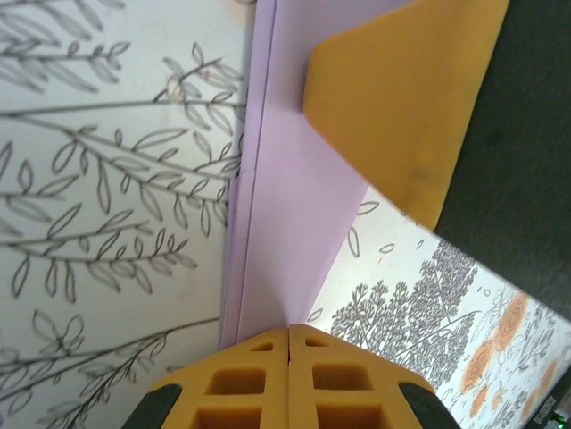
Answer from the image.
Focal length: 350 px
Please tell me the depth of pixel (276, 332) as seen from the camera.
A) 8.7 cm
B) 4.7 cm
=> A
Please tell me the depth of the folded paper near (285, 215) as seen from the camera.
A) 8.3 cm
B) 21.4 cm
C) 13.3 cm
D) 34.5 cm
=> A
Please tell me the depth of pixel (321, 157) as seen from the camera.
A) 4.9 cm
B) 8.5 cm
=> B
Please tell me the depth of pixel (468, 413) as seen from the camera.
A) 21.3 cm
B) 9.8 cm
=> A
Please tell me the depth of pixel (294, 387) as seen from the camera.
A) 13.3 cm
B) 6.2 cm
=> B
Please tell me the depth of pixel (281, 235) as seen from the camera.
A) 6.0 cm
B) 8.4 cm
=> B
